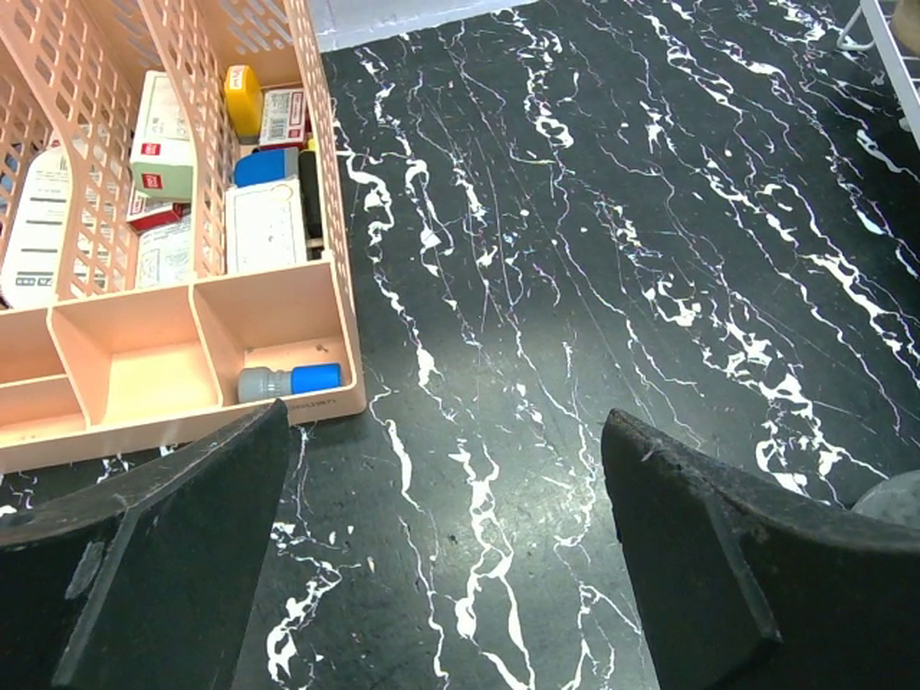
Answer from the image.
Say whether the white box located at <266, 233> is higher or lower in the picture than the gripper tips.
Higher.
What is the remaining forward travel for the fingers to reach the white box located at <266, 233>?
23.6 centimeters.
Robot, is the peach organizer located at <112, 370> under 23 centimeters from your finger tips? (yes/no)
No.
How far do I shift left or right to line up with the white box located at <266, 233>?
Left by 12.9 centimeters.
